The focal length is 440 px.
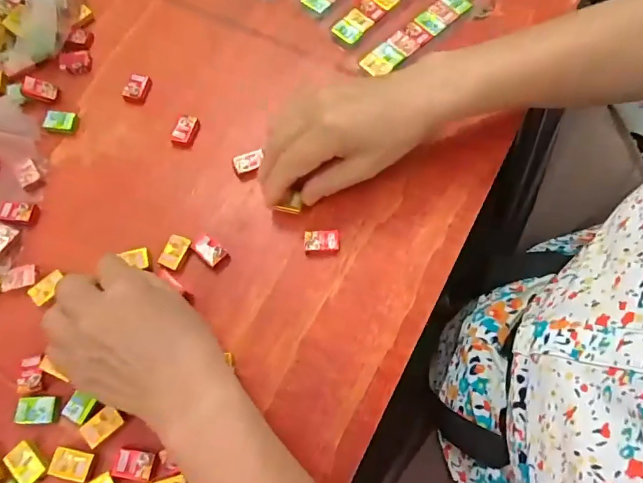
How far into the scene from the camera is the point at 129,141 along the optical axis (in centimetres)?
37.5

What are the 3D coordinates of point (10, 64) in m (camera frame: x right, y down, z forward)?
(-0.272, -0.154, 0.387)

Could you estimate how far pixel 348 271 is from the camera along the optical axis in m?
0.329

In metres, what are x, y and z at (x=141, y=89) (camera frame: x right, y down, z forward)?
(-0.156, -0.131, 0.383)

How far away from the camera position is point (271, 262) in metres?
0.336

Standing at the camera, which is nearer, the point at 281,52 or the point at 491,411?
the point at 491,411

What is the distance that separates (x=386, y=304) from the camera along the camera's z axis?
1.056ft

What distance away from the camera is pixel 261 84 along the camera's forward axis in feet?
1.291

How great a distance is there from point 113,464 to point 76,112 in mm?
284

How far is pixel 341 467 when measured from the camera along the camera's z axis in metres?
0.281

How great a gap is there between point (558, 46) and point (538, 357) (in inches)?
8.02

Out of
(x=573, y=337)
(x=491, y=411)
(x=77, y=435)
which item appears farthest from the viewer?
(x=491, y=411)

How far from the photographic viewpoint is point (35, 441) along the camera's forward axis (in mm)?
294

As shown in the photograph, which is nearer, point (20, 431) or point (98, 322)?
point (98, 322)

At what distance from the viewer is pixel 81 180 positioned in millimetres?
364

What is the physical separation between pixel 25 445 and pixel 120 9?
14.70 inches

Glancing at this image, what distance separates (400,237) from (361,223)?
0.105 feet

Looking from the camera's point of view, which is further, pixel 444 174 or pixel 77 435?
pixel 444 174

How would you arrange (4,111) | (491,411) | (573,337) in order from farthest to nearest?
(4,111) > (491,411) > (573,337)

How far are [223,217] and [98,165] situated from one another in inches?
4.63

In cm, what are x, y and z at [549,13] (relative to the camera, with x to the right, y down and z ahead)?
(20.7, -20.6, 40.1)

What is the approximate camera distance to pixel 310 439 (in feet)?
0.951

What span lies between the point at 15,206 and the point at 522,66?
0.387 m
